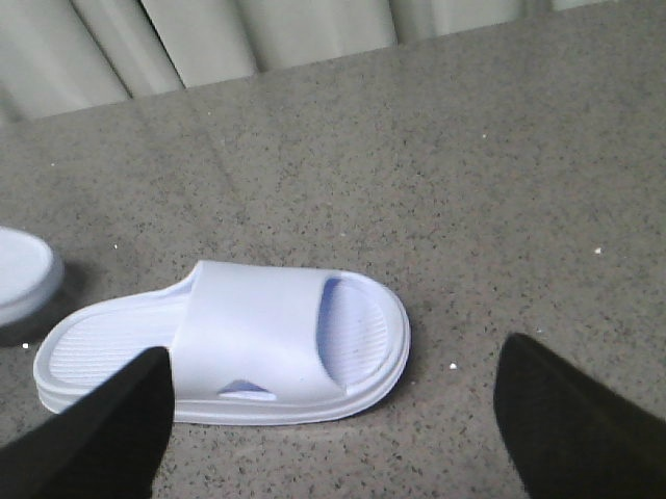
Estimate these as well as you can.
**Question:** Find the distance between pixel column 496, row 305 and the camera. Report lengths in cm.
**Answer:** 30.9 cm

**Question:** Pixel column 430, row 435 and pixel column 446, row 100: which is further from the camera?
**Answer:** Pixel column 446, row 100

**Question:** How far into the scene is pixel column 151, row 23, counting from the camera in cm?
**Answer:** 58.3 cm

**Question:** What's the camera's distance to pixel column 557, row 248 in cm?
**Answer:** 32.7 cm

